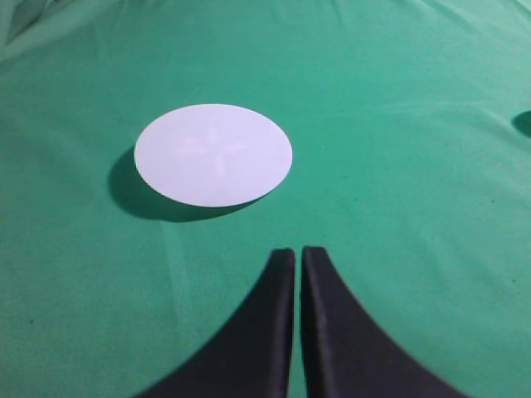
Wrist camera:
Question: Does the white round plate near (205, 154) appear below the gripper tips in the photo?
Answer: nope

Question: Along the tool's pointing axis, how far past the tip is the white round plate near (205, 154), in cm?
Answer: 22.6

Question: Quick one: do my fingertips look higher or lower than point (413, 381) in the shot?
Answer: higher

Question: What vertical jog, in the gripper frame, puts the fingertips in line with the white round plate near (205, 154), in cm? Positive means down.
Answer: 4.5

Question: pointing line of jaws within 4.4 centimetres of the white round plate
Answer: nope

